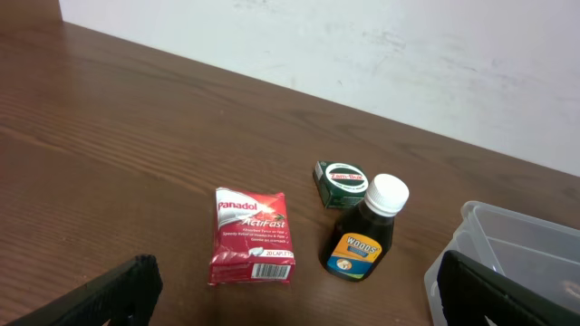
**how far in front of the tool tip is the container seen at (524, 245), along the approach
(in inches)**
roughly 5.3in

**After a 6in push forward along its pointing axis, is the end effector still shy of the small green box seen at (341, 180)?**
yes

**How far must the end effector move forward until its tips are level with the red Panadol pack seen at (252, 258) in inches?**
roughly 4.3in

**Sideways move to line up with the container seen at (524, 245), please. (in inches)**
right 8.3in

**Is the small green box seen at (341, 180) on the gripper's right or left side?**
right

